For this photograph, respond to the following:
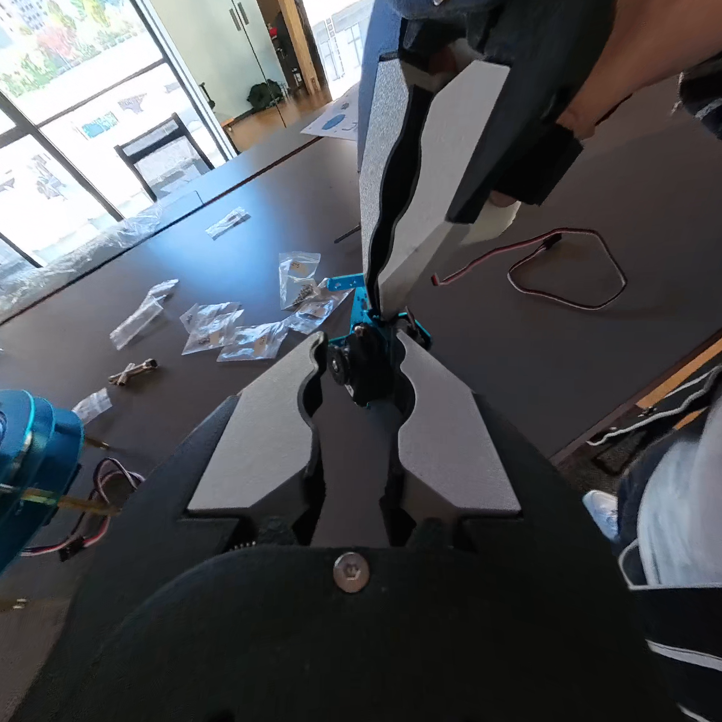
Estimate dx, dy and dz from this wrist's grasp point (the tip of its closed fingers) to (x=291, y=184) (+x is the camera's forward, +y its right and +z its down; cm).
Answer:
(29.3, -10.2, -24.5)

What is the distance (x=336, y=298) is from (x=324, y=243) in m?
0.096

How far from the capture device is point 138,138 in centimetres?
185.6

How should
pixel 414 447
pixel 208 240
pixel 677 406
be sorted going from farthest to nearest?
pixel 208 240
pixel 677 406
pixel 414 447

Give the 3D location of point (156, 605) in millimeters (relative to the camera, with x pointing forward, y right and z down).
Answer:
(47, -31, 38)

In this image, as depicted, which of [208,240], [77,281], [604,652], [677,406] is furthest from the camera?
[77,281]

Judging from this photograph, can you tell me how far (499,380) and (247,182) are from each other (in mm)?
546

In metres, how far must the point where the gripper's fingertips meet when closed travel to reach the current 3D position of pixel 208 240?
0.373

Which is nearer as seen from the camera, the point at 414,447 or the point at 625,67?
the point at 414,447

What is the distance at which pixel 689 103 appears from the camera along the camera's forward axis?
141 millimetres

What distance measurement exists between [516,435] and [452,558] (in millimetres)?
41

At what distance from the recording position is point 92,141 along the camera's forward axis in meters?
2.509

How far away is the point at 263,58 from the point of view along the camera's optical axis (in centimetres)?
435.4

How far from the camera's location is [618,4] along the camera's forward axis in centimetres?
8.9

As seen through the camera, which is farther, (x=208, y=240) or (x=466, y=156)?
(x=208, y=240)

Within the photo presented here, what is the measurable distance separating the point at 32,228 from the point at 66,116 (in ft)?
3.232

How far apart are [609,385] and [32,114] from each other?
382.6 cm

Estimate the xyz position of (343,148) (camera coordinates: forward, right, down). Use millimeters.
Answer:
(466, -27, -327)

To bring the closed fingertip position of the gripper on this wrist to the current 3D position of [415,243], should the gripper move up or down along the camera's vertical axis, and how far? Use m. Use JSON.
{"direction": "up", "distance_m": 0.032}

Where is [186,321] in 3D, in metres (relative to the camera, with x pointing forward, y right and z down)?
(0.305, -0.176, -0.040)

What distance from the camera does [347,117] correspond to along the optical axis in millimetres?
535

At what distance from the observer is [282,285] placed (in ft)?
0.930

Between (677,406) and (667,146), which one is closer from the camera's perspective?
(677,406)

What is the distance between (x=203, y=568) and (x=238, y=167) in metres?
0.699

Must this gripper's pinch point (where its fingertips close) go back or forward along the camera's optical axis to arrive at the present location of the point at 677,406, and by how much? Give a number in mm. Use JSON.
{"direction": "forward", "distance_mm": 61}

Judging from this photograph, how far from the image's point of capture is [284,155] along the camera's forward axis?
535 mm

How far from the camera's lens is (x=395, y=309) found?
14.9 cm
